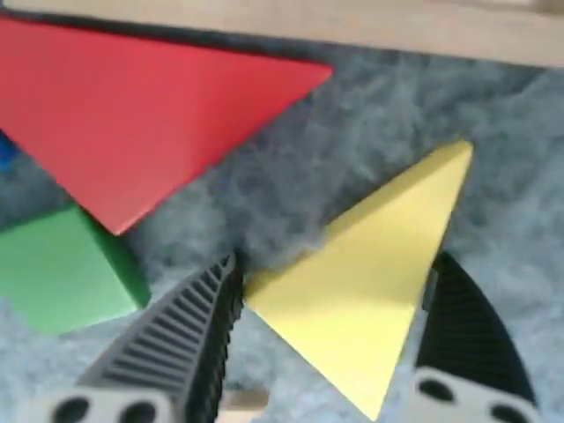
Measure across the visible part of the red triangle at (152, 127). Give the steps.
Real size: about 4.1 cm
Endpoints: (140, 217), (165, 43)
Apparent size = sqrt((165 - 140)^2 + (217 - 43)^2) = 176 px
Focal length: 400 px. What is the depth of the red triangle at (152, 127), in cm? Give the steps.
Depth = focal length * real size / apparent size = 400 * 4.1 / 176 = 9.3 cm
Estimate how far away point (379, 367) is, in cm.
12.5
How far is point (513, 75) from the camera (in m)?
0.092
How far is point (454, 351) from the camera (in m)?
0.084
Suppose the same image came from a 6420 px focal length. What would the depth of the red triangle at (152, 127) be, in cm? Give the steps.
Depth = focal length * real size / apparent size = 6420 * 4.1 / 176 = 149.6 cm
